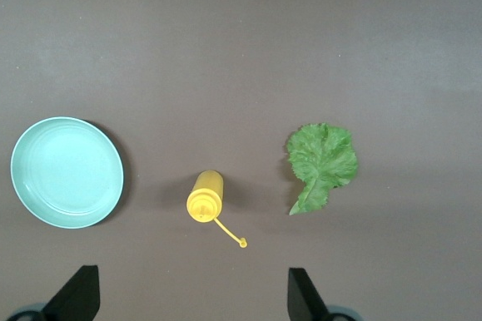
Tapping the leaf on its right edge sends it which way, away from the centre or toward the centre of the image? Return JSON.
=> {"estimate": "toward the centre"}
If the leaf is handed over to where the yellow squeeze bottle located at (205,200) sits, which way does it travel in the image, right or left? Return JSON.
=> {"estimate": "left"}
